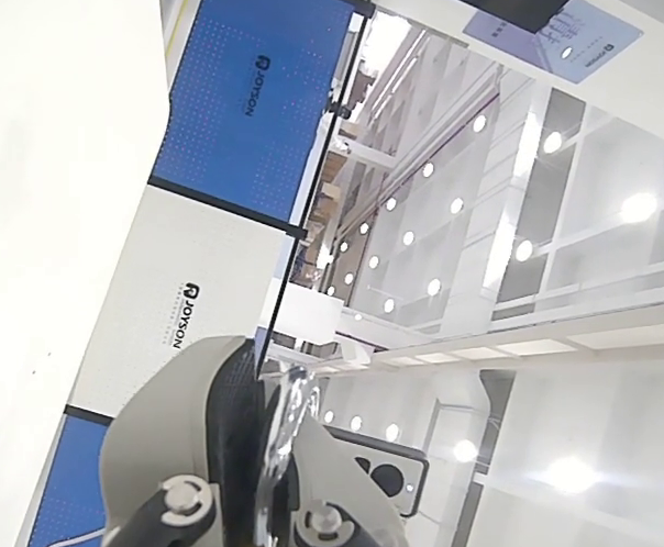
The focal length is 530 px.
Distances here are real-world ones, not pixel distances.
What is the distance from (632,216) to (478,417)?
4.31 m

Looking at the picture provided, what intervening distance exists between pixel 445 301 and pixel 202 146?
25.962ft

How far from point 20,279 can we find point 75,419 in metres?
2.98

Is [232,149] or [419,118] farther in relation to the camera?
[419,118]

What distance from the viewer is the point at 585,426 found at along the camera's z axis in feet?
27.70

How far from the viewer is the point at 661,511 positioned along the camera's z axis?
687.1cm

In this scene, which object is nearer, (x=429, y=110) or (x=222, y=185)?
(x=222, y=185)

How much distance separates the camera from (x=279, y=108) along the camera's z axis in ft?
11.32

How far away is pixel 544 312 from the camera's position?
30.580 ft

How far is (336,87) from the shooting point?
139.87 inches

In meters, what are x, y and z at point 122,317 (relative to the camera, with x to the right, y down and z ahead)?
(-1.250, 0.248, 3.058)

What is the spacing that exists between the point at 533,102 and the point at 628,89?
613.9 cm

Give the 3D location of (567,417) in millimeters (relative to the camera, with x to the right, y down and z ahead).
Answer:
(3900, 2364, 8783)

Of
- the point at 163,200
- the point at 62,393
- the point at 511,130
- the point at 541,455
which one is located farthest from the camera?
the point at 511,130

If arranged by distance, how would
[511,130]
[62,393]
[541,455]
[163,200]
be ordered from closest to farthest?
1. [62,393]
2. [163,200]
3. [541,455]
4. [511,130]

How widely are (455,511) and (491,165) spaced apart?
641.0cm

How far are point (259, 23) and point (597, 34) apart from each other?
1.94 metres

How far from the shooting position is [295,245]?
335.7 cm

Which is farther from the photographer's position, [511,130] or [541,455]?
[511,130]

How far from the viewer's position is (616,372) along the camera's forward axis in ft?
27.49

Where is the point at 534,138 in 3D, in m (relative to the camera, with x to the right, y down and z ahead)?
(3.251, -2.115, 9.482)

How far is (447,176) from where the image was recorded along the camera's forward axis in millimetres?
10670

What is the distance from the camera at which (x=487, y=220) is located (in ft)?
32.44
